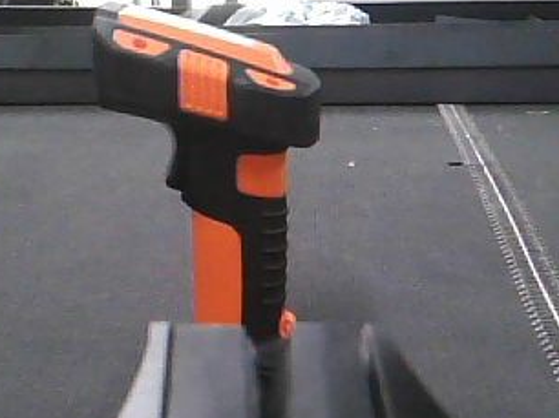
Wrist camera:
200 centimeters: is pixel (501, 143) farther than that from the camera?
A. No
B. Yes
A. No

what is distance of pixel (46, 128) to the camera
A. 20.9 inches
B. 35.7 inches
B. 35.7 inches

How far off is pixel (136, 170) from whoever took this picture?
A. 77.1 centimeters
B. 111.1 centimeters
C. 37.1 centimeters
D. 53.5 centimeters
A. 77.1 centimeters

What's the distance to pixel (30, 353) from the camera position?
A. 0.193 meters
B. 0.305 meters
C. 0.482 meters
C. 0.482 meters

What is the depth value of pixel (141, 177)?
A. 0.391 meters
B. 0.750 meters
B. 0.750 meters

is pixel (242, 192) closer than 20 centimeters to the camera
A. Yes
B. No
B. No

